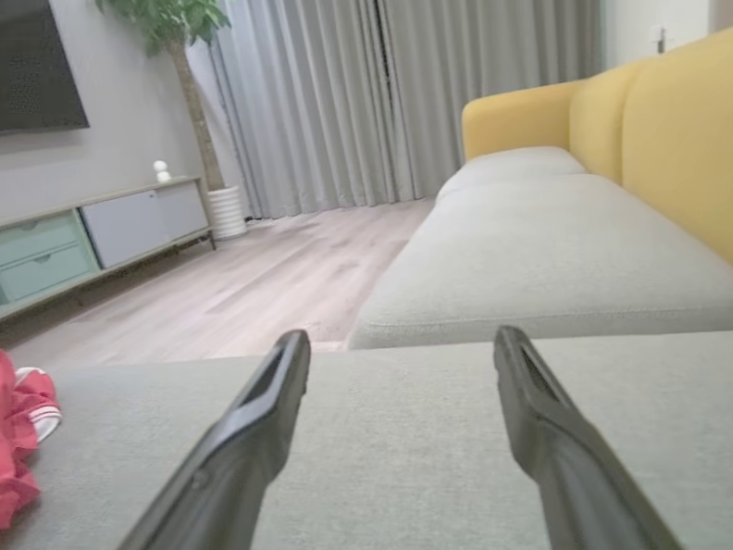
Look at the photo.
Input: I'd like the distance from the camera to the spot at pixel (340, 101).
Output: about 372.7 cm
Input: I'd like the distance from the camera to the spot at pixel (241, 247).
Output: about 309.9 cm
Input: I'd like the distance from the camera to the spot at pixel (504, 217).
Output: about 96.0 cm
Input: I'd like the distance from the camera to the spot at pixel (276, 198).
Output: about 412.4 cm
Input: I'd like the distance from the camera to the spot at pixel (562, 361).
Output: about 38.1 cm
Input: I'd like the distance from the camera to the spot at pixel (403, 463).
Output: about 28.3 cm
